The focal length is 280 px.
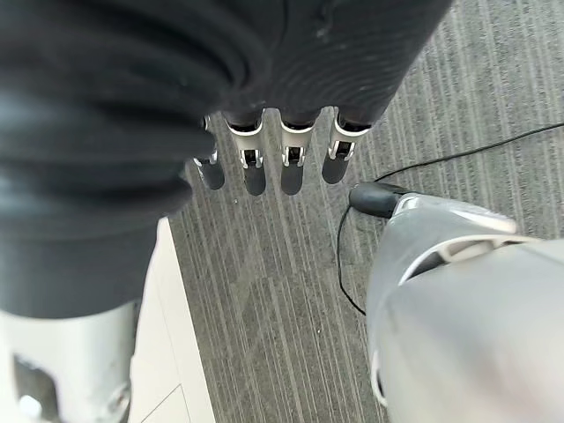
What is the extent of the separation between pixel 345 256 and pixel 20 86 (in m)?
0.609

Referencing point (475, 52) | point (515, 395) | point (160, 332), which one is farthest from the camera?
point (160, 332)

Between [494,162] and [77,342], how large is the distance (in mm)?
636

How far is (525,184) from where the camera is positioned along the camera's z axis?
0.488 m

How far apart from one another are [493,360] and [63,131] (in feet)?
0.555

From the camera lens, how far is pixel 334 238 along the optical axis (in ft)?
2.015

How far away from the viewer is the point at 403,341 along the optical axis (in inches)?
6.28

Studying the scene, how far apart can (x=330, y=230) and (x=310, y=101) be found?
0.542 m

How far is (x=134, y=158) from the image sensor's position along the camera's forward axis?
2.51 inches

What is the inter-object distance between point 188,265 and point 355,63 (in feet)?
2.410

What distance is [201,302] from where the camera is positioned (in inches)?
29.74

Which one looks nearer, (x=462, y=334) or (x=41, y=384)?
(x=41, y=384)

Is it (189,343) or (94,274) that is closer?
(94,274)

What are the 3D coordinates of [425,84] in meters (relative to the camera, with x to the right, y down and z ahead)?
(0.287, -0.262, 0.516)

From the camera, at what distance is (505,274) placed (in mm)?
149

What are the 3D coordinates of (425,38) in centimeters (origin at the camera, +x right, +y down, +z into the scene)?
(3.9, -4.7, 7.0)

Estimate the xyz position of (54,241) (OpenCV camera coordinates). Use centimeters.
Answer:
(-4.6, 0.3, 6.0)

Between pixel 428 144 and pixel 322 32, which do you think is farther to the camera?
pixel 428 144

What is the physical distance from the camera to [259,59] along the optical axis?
0.068 meters

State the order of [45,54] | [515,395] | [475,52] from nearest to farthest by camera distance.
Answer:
[45,54]
[515,395]
[475,52]

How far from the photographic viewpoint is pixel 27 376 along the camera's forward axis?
0.069m

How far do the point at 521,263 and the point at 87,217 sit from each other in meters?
0.199

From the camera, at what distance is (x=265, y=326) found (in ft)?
2.305
